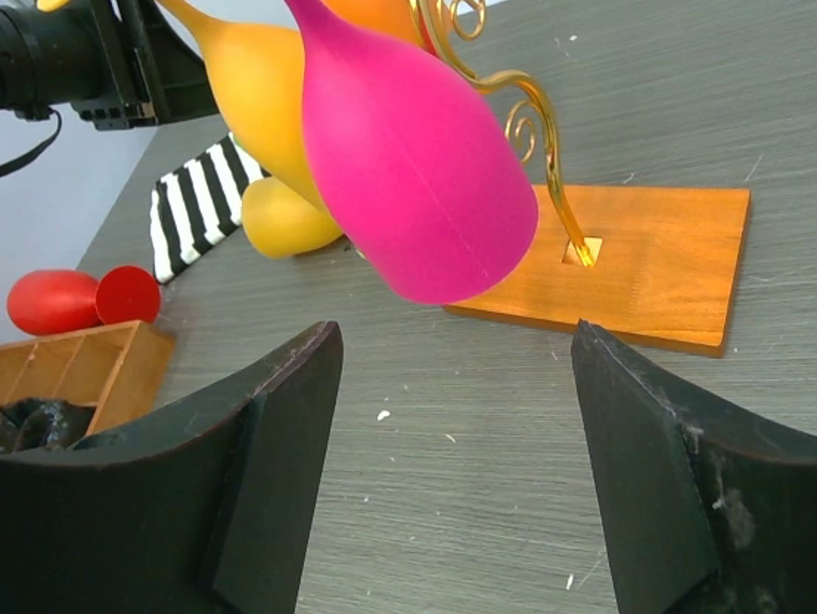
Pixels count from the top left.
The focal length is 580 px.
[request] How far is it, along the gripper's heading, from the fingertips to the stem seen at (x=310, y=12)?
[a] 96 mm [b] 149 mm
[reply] a
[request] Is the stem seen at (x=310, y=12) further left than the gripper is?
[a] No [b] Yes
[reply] b
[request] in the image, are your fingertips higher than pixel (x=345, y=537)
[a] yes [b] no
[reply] a
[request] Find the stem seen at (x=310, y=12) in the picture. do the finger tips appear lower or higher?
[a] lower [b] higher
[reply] a
